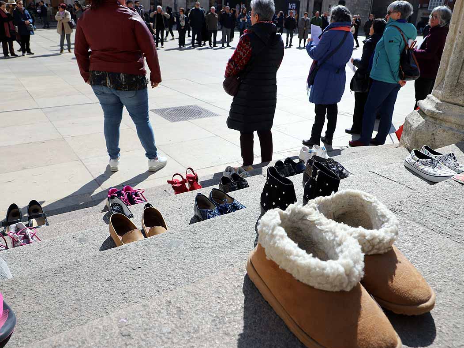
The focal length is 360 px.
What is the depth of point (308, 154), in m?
4.090
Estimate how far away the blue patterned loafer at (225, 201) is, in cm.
291.6
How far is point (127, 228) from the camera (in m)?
2.570
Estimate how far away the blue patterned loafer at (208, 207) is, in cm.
277.7
